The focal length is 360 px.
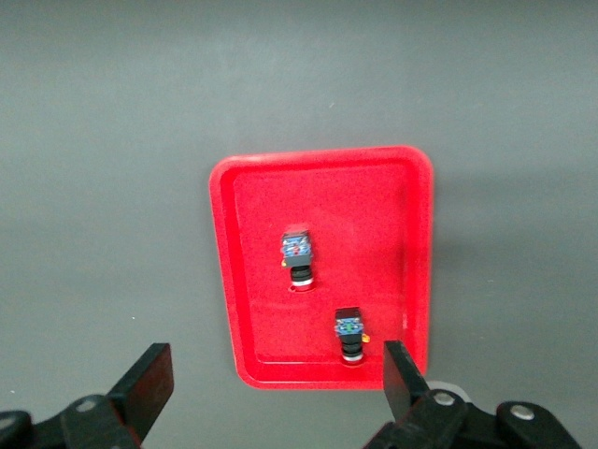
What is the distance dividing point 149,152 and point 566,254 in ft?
1.77

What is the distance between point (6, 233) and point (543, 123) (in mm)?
714

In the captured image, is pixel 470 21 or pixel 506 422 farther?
pixel 470 21

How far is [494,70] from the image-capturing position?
0.40 metres

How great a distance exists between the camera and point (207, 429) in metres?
0.58

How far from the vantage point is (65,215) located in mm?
495

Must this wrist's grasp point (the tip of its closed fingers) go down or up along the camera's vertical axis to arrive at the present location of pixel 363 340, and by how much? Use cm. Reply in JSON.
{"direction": "down", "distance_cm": 9.0}

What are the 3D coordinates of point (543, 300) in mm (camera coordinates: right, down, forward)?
(314, 94, 468)

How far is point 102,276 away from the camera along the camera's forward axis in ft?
1.70

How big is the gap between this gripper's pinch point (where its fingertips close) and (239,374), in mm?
388

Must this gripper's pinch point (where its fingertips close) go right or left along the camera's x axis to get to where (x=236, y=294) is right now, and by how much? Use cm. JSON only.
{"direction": "left", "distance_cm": 7.7}

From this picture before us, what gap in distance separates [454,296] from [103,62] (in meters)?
0.53

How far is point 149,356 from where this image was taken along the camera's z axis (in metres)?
0.14

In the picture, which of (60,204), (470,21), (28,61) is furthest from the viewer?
(60,204)

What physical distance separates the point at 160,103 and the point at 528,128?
43.5cm

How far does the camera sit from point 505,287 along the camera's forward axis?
1.532 ft

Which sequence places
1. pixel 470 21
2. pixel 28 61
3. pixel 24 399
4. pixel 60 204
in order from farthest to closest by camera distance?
1. pixel 24 399
2. pixel 60 204
3. pixel 28 61
4. pixel 470 21

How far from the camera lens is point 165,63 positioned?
0.43 meters

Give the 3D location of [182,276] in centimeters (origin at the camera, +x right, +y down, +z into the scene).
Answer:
(-16.6, 6.7, 50.4)

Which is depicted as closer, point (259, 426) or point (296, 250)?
point (296, 250)

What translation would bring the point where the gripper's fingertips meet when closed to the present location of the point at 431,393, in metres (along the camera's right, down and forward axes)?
(0.050, -0.012, -0.055)

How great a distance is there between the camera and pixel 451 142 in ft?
1.39

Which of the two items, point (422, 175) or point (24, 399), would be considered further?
point (24, 399)

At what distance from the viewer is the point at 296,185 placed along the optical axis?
45.2 cm

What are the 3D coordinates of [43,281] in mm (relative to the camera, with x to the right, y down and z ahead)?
(-380, 77, 528)

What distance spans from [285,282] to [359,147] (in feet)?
0.66

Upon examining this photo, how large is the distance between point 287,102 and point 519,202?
30.4cm
